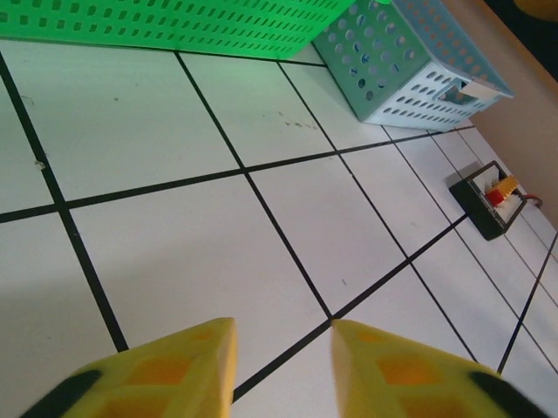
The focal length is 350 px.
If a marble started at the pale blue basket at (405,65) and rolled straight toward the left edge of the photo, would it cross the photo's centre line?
Yes
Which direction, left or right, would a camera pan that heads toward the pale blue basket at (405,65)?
Right
